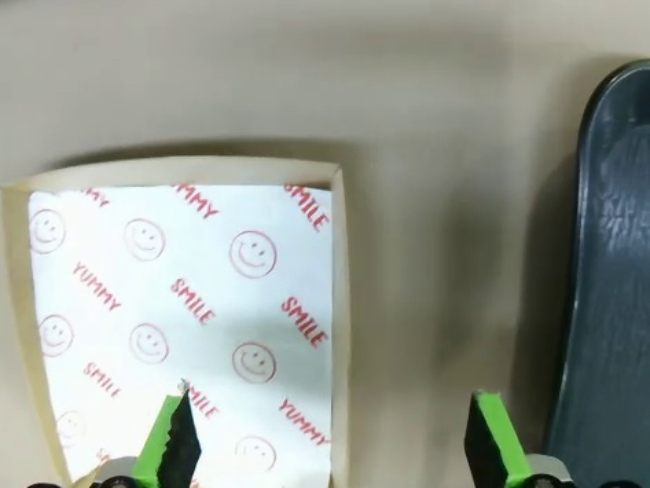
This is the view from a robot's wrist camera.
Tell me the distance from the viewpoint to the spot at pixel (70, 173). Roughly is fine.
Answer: 6 inches
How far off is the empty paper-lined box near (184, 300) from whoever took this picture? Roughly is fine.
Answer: 7 inches
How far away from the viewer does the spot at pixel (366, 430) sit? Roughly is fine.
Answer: 8 inches
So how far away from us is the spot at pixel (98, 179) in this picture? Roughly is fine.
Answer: 7 inches
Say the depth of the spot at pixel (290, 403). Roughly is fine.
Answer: 7 inches
